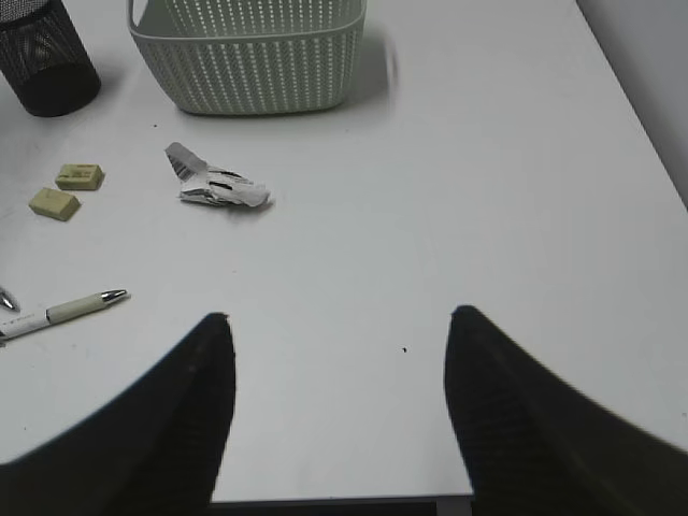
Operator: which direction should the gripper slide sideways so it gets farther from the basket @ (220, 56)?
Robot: right
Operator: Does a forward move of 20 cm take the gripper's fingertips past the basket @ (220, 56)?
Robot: no
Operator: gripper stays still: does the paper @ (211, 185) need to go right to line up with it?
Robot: yes
